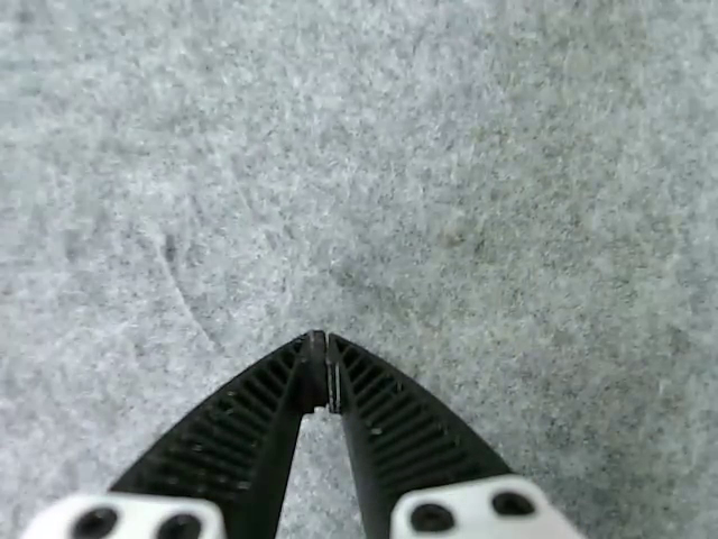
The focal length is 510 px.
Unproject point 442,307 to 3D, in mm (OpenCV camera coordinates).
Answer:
(27, 12, 141)

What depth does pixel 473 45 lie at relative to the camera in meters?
0.14

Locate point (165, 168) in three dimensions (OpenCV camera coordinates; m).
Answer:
(-0.048, -0.025, 0.137)

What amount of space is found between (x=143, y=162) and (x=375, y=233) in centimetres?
6.5

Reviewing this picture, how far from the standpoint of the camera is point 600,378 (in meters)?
0.14

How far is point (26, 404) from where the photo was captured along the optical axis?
14.1 centimetres

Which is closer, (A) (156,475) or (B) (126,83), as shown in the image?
(A) (156,475)

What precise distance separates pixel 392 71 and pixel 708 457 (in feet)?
0.46

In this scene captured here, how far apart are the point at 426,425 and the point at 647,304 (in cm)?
8.7

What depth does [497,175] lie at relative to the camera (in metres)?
0.14

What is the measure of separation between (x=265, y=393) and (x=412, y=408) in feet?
0.10

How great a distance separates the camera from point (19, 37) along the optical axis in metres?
0.14

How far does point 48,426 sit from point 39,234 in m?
0.05

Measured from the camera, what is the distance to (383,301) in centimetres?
14.0

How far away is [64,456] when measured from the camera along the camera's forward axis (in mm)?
142

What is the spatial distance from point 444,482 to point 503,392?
0.07 m

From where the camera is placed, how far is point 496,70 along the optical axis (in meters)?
0.14

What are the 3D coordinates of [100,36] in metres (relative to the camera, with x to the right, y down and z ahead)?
(-0.066, -0.061, 0.138)

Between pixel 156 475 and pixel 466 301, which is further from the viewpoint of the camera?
pixel 466 301

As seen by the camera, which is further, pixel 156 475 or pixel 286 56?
pixel 286 56

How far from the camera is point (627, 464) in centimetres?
14.5
